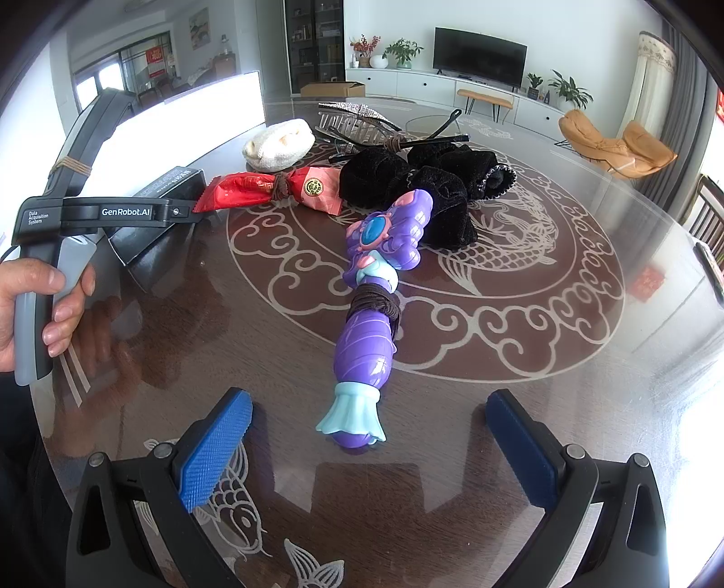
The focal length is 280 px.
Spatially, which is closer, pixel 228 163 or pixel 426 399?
pixel 426 399

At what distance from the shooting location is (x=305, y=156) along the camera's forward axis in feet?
0.865

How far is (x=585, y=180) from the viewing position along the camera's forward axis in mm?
281

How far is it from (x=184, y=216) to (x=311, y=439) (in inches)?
7.31

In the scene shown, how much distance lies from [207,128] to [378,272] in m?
0.370

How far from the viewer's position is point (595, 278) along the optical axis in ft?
0.526

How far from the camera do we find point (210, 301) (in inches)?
5.83

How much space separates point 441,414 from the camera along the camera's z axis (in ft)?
0.365

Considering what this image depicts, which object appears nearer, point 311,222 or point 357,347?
point 357,347

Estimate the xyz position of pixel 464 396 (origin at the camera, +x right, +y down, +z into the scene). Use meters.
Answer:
(0.044, 0.039, 0.116)

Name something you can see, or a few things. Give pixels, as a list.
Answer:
- clear hair clip [348,124]

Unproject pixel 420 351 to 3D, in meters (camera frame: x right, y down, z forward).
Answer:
(0.025, 0.019, 0.129)

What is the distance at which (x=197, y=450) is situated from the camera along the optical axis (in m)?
0.064

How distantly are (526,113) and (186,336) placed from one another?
112.47 inches

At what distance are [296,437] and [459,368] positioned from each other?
0.079m

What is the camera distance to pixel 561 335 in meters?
0.132

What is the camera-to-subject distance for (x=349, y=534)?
81 millimetres

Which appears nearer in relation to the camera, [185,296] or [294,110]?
[185,296]
